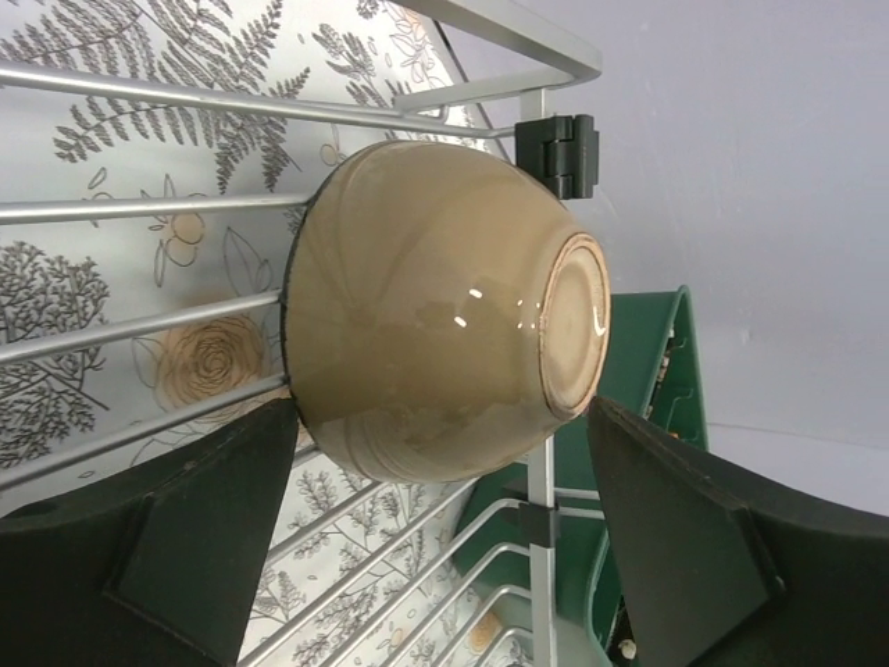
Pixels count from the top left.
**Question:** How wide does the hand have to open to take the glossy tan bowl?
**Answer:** 3.6 inches

